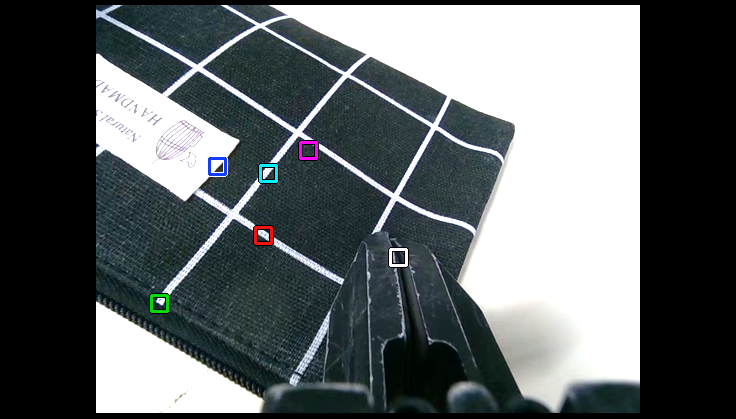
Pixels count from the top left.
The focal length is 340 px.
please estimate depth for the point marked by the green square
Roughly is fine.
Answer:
Roughly 3 inches from the viewpoint.
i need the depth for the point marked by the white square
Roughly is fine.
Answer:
I'd estimate 3 inches.
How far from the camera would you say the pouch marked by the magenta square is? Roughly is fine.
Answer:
Close to 4 inches.
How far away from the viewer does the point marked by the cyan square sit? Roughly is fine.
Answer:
The camera is 4 inches from the point marked by the cyan square.
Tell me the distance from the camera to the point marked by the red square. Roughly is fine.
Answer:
4 inches from the camera.
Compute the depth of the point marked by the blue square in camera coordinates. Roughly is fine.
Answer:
Close to 4 inches.
